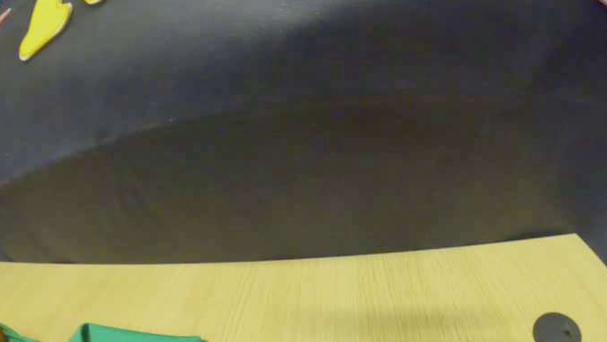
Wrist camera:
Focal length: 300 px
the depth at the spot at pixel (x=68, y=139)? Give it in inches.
approx. 9 inches

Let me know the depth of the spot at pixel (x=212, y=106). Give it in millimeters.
approx. 208 millimeters

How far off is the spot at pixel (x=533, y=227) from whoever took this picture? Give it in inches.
approx. 10 inches

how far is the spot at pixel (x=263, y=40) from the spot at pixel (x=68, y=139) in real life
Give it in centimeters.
approx. 22 centimeters

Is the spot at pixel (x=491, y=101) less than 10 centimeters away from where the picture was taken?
no

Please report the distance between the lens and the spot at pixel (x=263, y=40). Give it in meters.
approx. 0.18 meters

